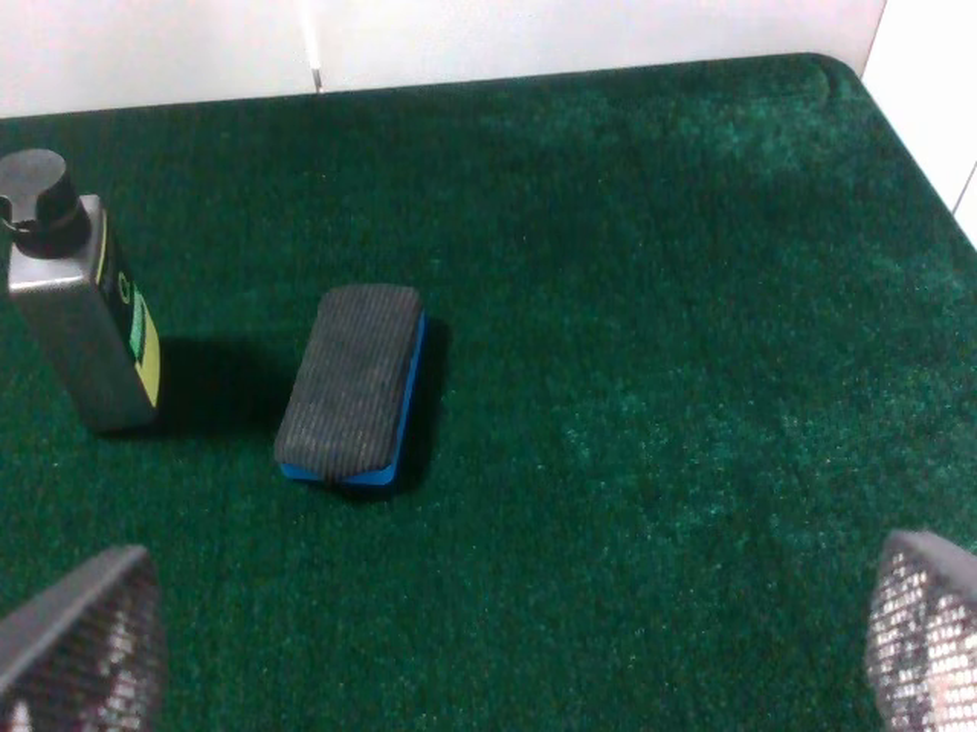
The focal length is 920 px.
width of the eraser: 5.6 centimeters
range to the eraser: 42.9 centimeters
